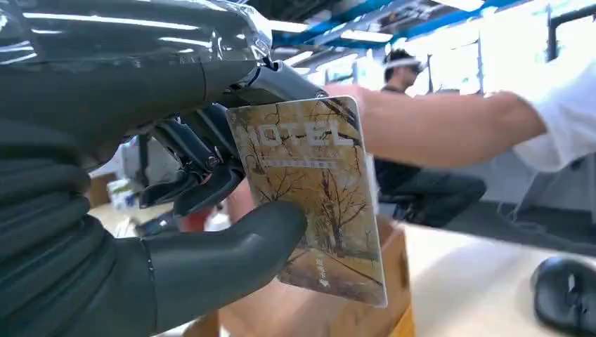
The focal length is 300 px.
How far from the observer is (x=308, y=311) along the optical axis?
8.86 inches

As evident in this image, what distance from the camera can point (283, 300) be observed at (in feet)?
0.806

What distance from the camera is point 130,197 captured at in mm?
1085

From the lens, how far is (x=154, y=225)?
639 mm

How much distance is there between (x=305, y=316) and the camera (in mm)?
222
